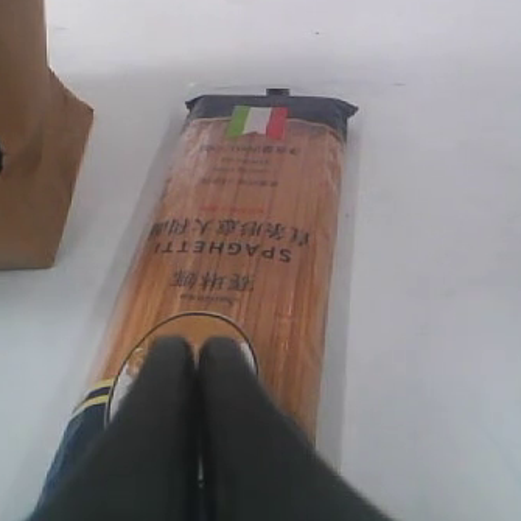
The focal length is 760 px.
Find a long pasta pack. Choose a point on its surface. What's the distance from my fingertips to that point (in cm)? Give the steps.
Where the fingertips would meet: pixel (176, 394), depth ≈ 12.0 cm
Long pasta pack: pixel (235, 255), depth ≈ 32.5 cm
Forward = object depth − fingertip depth = 32.5 − 12.0 = 20.5 cm
Right of the fingertips ≈ 2.4 cm
Down from the fingertips ≈ -0.4 cm
Distance = √(forward² + right² + down²) = √(20.5² + 2.4² + (-0.4)²) = 20.6 cm
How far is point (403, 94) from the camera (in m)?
0.458
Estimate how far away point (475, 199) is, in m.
0.375
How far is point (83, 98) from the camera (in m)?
0.494
